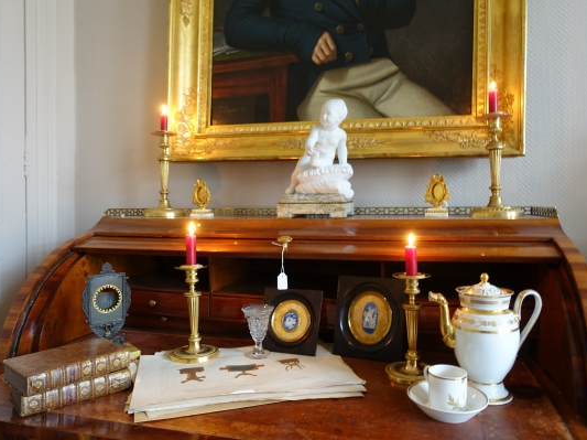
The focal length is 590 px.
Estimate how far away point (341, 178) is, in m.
1.493
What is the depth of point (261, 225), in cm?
138.9
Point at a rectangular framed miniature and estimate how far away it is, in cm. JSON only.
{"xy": [370, 318], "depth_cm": 126.2}
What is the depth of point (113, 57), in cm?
202.9
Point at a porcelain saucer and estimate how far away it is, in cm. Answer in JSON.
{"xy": [445, 415], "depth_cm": 98.0}
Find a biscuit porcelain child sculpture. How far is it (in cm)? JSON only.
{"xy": [324, 156], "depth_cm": 150.0}
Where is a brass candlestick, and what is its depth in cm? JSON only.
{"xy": [411, 355], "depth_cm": 117.4}
